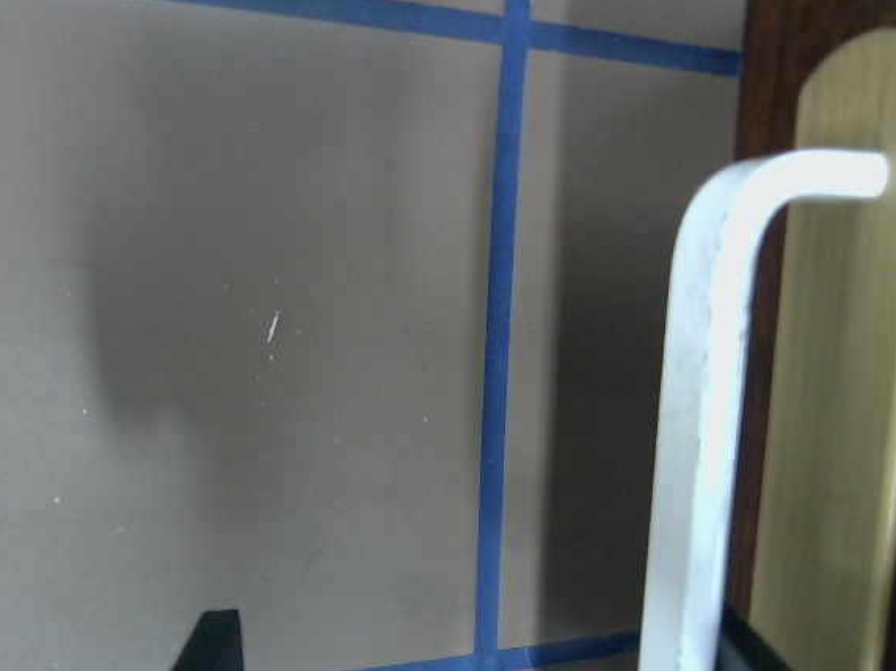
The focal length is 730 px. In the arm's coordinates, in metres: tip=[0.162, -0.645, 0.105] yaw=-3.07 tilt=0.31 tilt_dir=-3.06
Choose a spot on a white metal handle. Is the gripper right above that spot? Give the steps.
White metal handle: pixel (695, 453)
Where the gripper would land: (343, 489)
Gap right in the image: about 0.025 m
Gap up in the image: about 0.045 m
Image right, in the arm's axes = (cos(yaw), sin(yaw)) = (cos(-3.07), sin(-3.07)) = (-0.997, -0.072)
Image up, in the arm's axes = (-sin(yaw), cos(yaw)) = (0.072, -0.997)
Move = gap right * image right + gap up * image up = 0.025 * (-0.997, -0.072) + 0.045 * (0.072, -0.997) = (-0.022, -0.047) m
Target = tip + move = (0.162, -0.645) + (-0.022, -0.047) = (0.140, -0.692) m
Distance to move = sqrt((-0.022)^2 + (-0.047)^2) = 0.052 m
Lined up (within 0.02 m)? 0.052 >= 0.02, so no
